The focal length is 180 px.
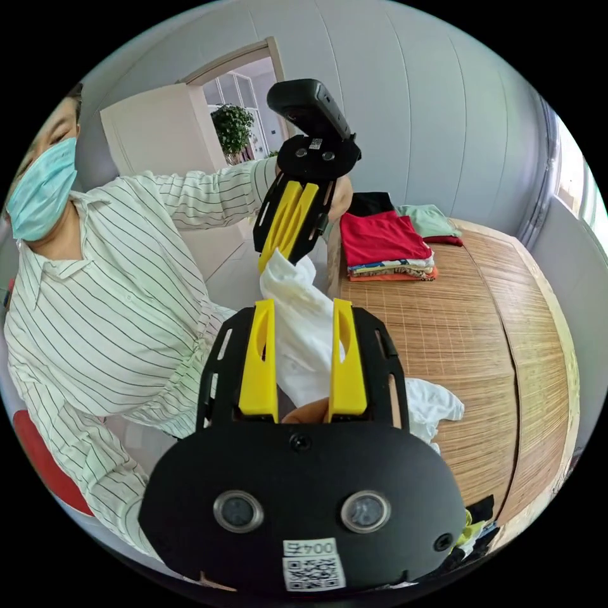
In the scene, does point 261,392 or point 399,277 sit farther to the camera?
point 399,277

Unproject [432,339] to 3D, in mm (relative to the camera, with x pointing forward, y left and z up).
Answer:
(453, -389, -93)

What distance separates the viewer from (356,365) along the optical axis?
0.242 feet

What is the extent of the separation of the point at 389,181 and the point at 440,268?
1.160m

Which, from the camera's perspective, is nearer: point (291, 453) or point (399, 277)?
point (291, 453)

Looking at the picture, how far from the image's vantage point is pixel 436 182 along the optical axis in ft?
3.588

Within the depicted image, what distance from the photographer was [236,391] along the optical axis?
0.211ft

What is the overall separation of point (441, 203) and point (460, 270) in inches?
48.48

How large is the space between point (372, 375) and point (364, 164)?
1.744 meters

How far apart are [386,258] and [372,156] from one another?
4.138 ft

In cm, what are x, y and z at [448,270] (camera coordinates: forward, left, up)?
(61.1, -62.6, 16.9)

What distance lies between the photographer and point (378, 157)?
1.086 meters

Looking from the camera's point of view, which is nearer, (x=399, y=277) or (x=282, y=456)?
(x=282, y=456)

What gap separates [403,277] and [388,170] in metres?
1.271

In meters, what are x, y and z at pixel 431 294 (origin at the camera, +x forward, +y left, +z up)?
(0.552, -0.467, 0.054)

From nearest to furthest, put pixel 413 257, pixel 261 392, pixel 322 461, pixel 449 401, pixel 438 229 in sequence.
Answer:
pixel 322 461 → pixel 261 392 → pixel 449 401 → pixel 413 257 → pixel 438 229

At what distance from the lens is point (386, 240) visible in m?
0.578

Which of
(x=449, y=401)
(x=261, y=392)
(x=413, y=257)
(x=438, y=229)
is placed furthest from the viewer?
(x=438, y=229)

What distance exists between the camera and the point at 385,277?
2.047ft

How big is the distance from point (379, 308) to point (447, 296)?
0.291 meters

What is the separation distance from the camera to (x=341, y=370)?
2.84 inches

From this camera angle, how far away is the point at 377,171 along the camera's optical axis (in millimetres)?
1192

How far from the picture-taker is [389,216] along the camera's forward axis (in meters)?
0.645
